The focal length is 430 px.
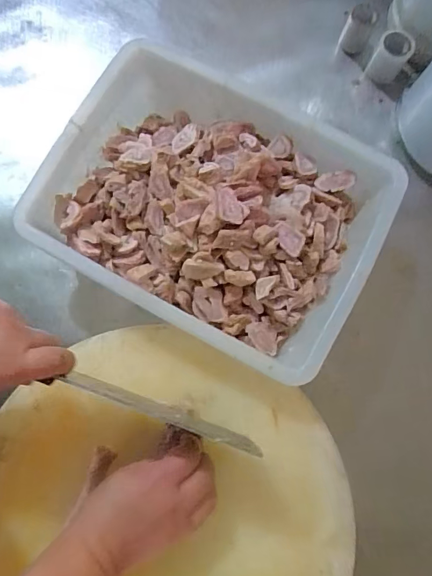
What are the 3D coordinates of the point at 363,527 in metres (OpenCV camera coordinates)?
(0.245, 0.400, 0.738)

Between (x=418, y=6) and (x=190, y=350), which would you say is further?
(x=418, y=6)

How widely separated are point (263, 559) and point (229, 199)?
14.93 inches

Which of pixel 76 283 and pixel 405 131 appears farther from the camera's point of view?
pixel 405 131

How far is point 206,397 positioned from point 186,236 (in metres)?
0.18

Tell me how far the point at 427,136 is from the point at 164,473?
554 mm

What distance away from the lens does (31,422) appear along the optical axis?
18.26 inches

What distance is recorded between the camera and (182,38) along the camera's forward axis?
24.79 inches

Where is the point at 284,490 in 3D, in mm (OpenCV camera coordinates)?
(72, 216, 465)

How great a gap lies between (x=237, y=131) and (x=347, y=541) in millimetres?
475

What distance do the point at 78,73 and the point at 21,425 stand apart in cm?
47.9

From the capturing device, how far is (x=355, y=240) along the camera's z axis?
518mm

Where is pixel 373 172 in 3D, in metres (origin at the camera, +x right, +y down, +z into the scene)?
(0.182, -0.135, 0.509)

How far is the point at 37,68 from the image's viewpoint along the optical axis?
59.1cm

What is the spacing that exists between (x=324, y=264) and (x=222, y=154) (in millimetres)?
178

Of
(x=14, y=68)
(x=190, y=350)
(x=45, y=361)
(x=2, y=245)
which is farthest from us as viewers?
(x=14, y=68)

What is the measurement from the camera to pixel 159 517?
0.38 m

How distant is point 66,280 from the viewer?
545 millimetres

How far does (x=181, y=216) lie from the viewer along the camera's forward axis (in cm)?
47.6

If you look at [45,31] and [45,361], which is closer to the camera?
[45,361]

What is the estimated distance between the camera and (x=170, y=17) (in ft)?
2.11

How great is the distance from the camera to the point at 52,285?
541 millimetres

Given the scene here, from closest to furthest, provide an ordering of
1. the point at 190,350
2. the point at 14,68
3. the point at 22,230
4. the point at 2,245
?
1. the point at 22,230
2. the point at 190,350
3. the point at 2,245
4. the point at 14,68
